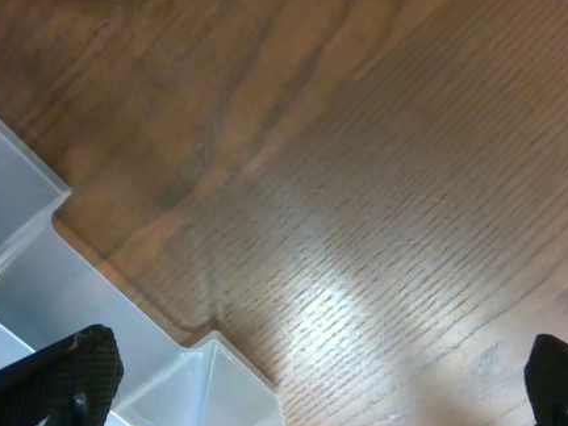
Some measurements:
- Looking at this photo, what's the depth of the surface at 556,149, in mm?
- 216 mm
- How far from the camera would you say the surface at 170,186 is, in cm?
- 21.2 cm
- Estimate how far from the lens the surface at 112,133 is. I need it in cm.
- 20.3 cm
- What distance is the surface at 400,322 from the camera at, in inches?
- 9.6 in
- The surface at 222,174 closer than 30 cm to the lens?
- yes
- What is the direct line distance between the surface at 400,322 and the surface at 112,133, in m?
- 0.182 m
